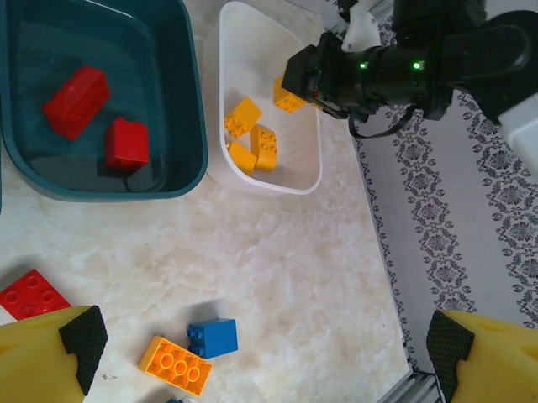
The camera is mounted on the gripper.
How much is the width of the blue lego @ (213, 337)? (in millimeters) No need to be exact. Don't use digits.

forty-eight millimetres

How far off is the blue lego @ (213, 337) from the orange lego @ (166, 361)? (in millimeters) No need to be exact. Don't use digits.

forty-eight millimetres

